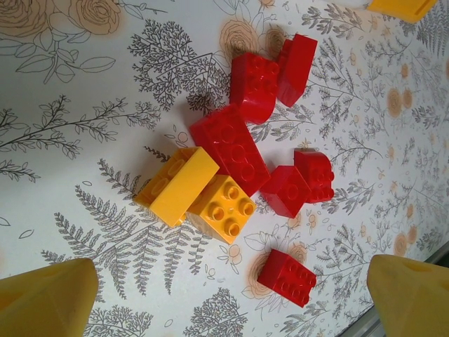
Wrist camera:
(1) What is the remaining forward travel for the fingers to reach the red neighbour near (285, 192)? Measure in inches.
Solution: 5 in
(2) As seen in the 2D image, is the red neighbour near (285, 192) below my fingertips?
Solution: nope
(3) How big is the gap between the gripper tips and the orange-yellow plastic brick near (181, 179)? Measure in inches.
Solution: 3 in
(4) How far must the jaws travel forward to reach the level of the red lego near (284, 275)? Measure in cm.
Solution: 10 cm
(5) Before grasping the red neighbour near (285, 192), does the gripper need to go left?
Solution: nope
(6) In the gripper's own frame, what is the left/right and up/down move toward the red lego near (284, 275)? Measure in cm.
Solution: 5 cm right, 11 cm down
